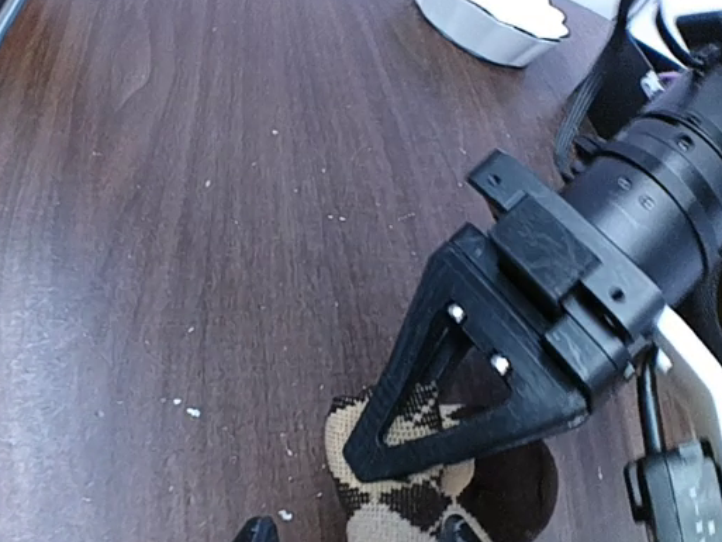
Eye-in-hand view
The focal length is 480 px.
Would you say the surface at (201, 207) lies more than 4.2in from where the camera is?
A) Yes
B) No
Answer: A)
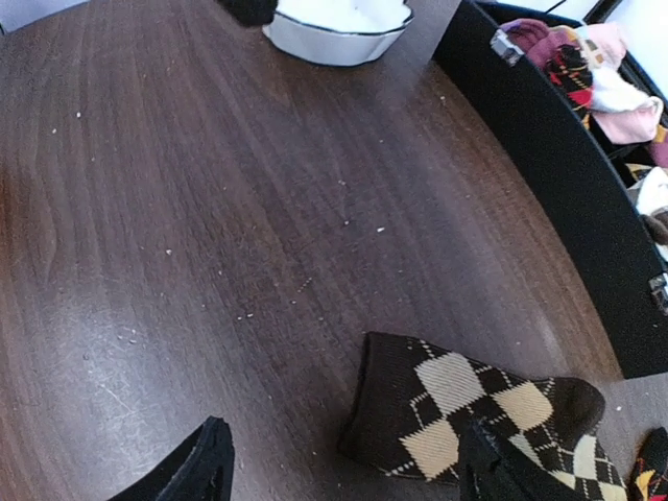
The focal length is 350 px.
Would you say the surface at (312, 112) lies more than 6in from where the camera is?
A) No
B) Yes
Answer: B)
